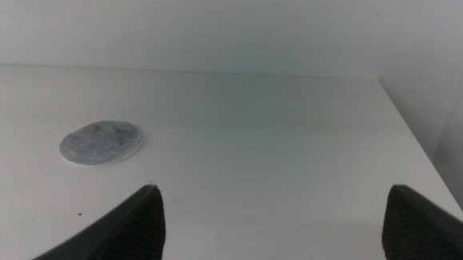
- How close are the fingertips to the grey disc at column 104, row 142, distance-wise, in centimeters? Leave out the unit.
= 35.9
